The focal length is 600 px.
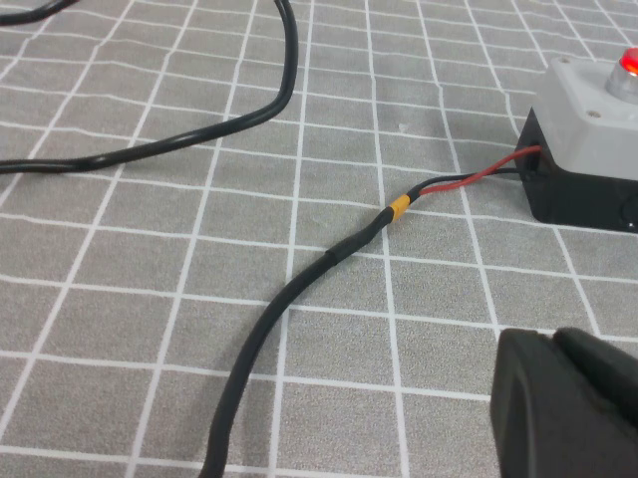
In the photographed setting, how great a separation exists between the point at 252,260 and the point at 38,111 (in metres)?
0.18

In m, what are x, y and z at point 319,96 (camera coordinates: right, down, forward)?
(0.004, -0.105, 0.419)

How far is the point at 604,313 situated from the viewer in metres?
0.29

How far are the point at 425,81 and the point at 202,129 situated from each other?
207 millimetres

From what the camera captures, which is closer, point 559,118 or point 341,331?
point 341,331

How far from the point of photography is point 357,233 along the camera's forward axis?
31.0 centimetres

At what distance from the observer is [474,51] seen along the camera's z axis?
0.50 m

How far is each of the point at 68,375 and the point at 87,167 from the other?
13.3 centimetres

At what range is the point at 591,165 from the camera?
310mm

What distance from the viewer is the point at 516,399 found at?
0.10 meters

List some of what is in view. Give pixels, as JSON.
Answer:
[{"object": "yellow band", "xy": [398, 207]}, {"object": "black cable", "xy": [299, 289]}]

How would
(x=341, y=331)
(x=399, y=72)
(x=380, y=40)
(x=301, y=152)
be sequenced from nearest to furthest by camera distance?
(x=341, y=331), (x=301, y=152), (x=399, y=72), (x=380, y=40)

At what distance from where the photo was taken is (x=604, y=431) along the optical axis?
7.9 cm

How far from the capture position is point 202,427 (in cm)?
22.7

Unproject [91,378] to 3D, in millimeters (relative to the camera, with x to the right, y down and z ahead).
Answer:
(-87, 52, 238)

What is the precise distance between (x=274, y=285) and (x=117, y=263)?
2.92 inches

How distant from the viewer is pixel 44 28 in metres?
0.45

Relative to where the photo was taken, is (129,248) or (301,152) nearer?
(129,248)
